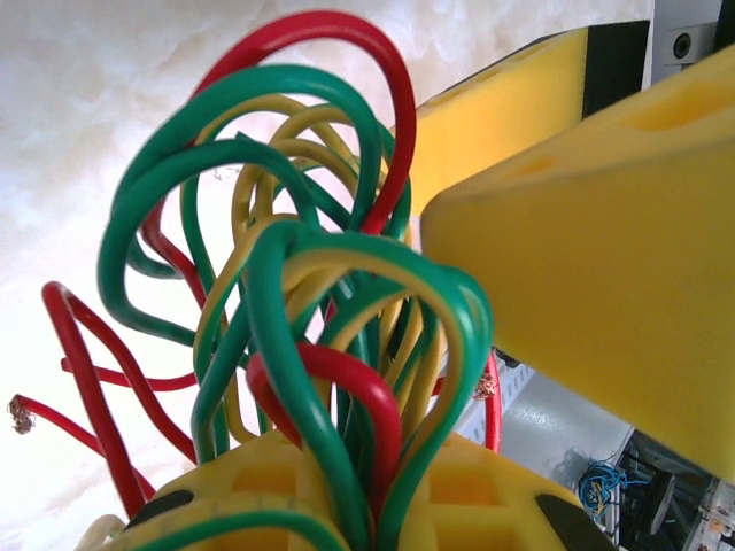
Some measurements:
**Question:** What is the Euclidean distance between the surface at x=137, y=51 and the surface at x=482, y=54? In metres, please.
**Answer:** about 0.211 m

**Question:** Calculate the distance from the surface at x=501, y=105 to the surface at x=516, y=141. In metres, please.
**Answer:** about 0.011 m

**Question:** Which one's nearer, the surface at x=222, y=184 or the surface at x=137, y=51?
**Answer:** the surface at x=137, y=51

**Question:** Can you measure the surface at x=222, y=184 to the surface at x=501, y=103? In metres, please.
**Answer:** about 0.122 m

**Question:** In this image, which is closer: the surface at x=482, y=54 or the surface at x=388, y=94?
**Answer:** the surface at x=388, y=94

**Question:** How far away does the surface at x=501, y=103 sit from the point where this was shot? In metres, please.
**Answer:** about 0.111 m

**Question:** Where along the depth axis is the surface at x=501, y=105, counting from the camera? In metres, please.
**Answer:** about 0.111 m

